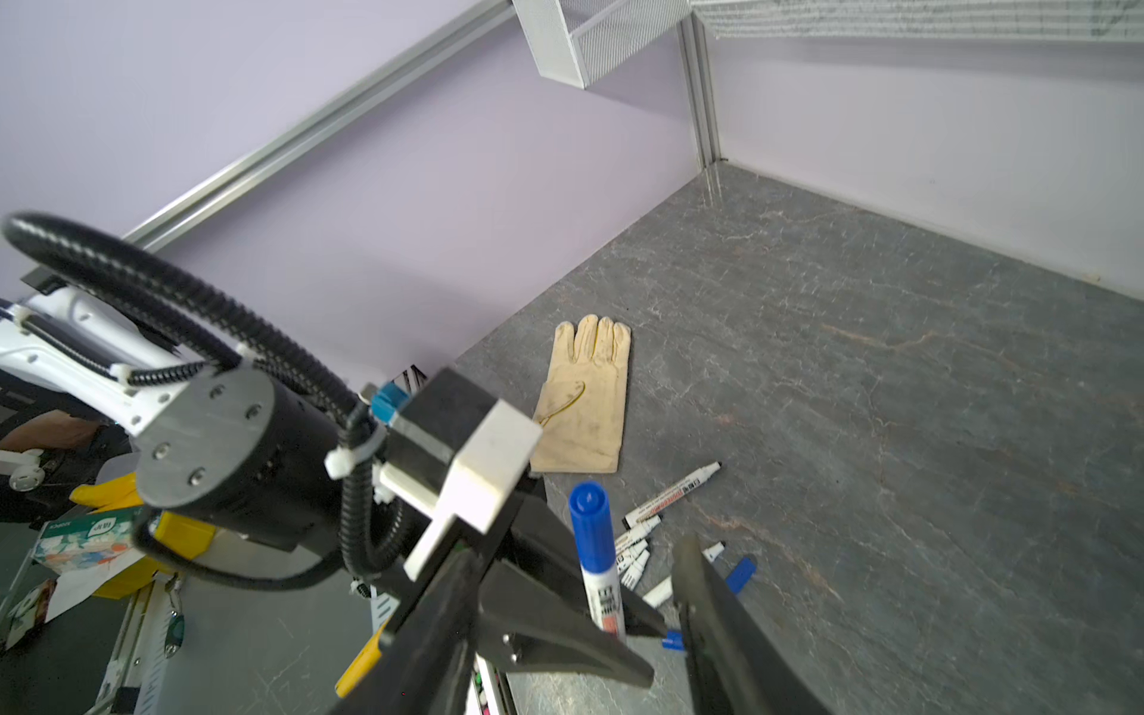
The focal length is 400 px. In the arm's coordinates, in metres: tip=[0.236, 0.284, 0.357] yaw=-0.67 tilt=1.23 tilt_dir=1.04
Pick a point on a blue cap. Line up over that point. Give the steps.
Blue cap: at (590, 497)
Going straight down, the gripper lands at: (732, 687)
Gap right in the picture ~ -0.005 m
Gap up in the picture ~ 0.028 m
Picture right, in the arm's axes = (cos(yaw), sin(yaw)) = (cos(-0.67), sin(-0.67)) = (0.784, -0.621)
Picture up, in the arm's axes = (-sin(yaw), cos(yaw)) = (0.621, 0.784)
Move = gap right * picture right + gap up * picture up = -0.005 * (0.784, -0.621) + 0.028 * (0.621, 0.784) = (0.013, 0.025) m
New position = tip + move = (0.236, 0.284) + (0.013, 0.025) = (0.249, 0.309) m
Length of the move = sqrt(0.013**2 + 0.025**2) = 0.028 m
Lined up before moving (within 0.02 m)? 0.028 >= 0.02, so no
